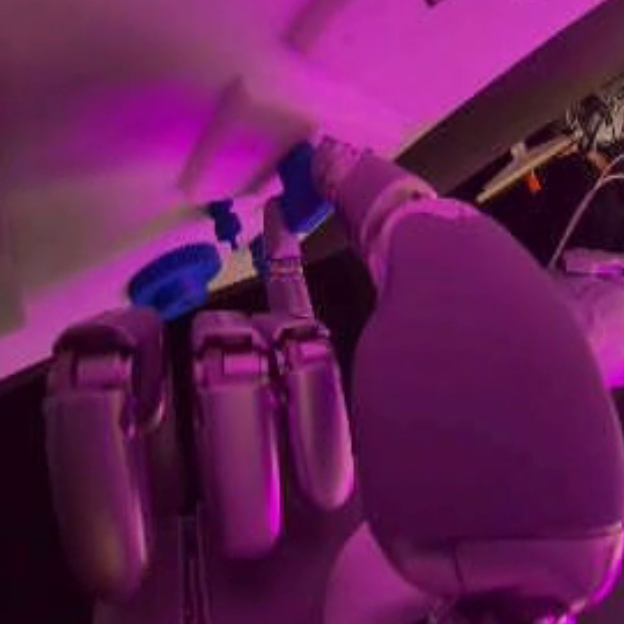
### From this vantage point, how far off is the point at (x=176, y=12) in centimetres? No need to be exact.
around 5 cm

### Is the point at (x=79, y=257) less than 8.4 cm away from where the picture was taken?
no

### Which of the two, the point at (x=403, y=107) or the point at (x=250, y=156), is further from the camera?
the point at (x=403, y=107)

